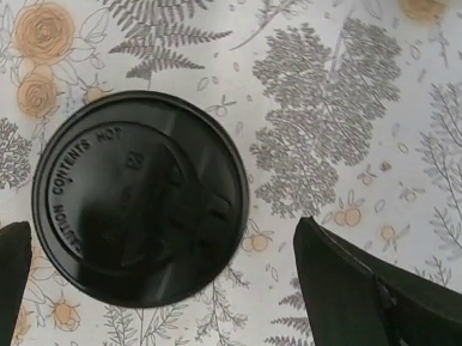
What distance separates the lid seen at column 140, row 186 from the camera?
Somewhere near 17.7 centimeters.
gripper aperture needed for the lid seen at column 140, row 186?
roughly 8.3 centimeters
